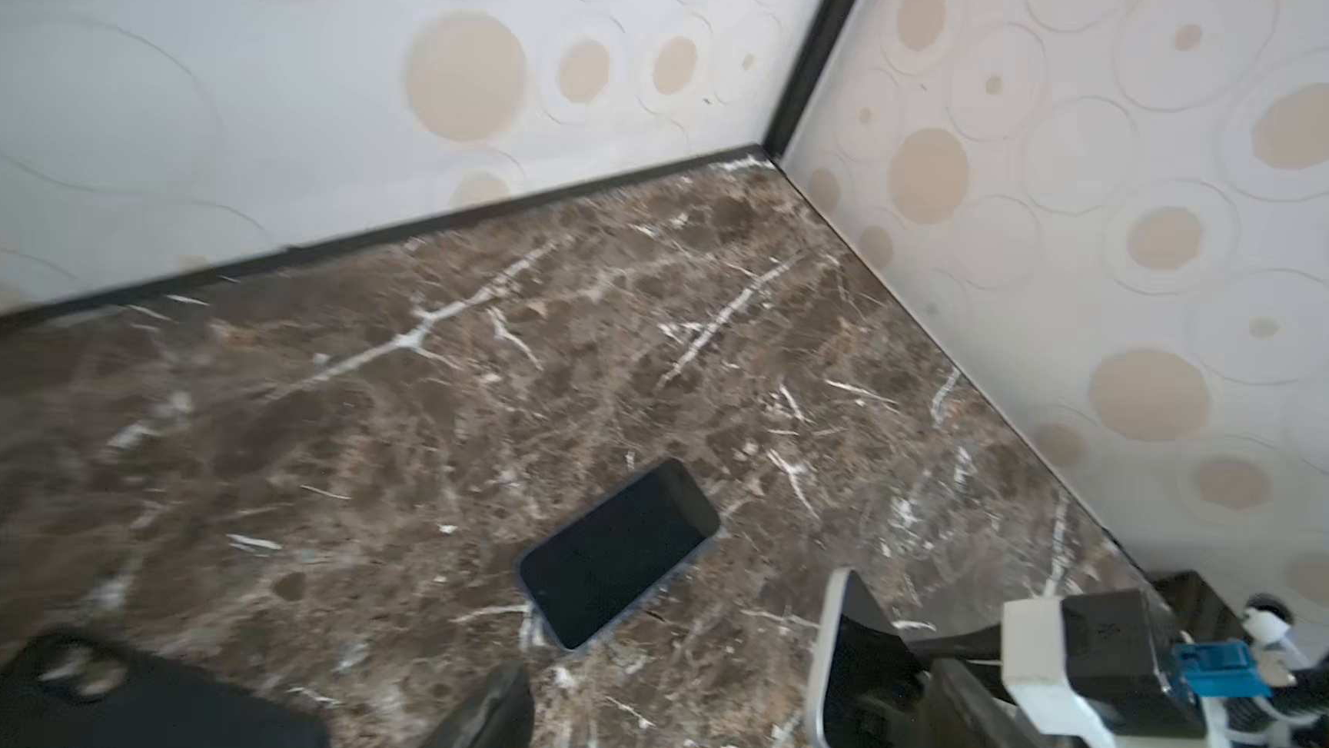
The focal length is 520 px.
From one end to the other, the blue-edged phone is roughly 14.2 cm.
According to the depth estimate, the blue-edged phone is 37.0 cm from the camera.
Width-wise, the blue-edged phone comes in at 7.0 cm.
